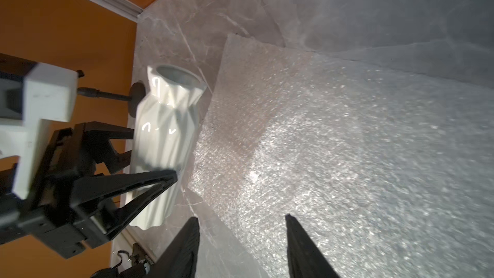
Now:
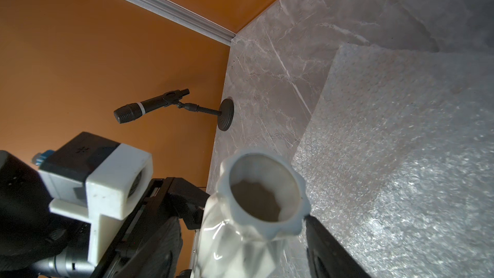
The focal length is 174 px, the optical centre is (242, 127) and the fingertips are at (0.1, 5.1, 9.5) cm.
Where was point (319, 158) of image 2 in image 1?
[219, 133]
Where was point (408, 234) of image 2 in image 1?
[270, 176]
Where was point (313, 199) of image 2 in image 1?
[216, 167]
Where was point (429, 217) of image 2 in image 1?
[280, 161]
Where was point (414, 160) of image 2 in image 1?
[272, 124]
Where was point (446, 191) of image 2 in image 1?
[287, 142]
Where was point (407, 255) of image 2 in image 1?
[270, 190]
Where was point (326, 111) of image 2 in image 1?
[222, 92]
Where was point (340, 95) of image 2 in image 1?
[231, 78]
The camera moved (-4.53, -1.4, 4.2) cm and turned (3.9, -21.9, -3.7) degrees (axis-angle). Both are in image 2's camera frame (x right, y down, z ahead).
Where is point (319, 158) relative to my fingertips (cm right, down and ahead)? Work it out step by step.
Same point in image 1: (219, 133)
Lens distortion: small
Corrected for the turn = (219, 133) rotated by (-3.9, 21.9, 3.7) degrees = (286, 146)
Shift in x = 286 − 319 = -33 px
Pixels from centre = 286 − 242 = 44 px
Depth = (focal length × move right − pixels from centre × move ahead) ÷ shift = (174 × (-4.53) − 44 × 4.2) ÷ (-33) = (-788.22 − 184.8) ÷ (-33) = -973.02 ÷ (-33) = 29.5 cm
Right of the camera ≈ 13.0 cm
Down from the camera ≈ 4.9 cm
From the fingertips = (right, down, depth) − fingertips = (13.0, 4.9, 29.5) − (0.1, 5.1, 9.5) = (12.9, -0.2, 20.0) cm
Between the fingers? no
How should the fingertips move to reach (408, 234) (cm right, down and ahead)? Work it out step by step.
Same point in image 1: (270, 176)
Lens distortion: small
Corrected for the turn = (270, 176) rotated by (-3.9, 21.9, 3.7) degrees = (344, 202)
Shift in x = 344 − 408 = -64 px
Pixels from centre = 344 − 242 = 102 px
Depth = (focal length × move right − pixels from centre × move ahead) ÷ shift = (174 × (-4.53) − 102 × 4.2) ÷ (-64) = (-788.22 − 428.4) ÷ (-64) = -1216.62 ÷ (-64) = 19.0 cm
Right of the camera ≈ 18.2 cm
Down from the camera ≈ 10.8 cm
From the fingertips = (right, down, depth) − fingertips = (18.2, 10.8, 19.0) − (0.1, 5.1, 9.5) = (18.1, 5.7, 9.5) cm
Between the fingers? no
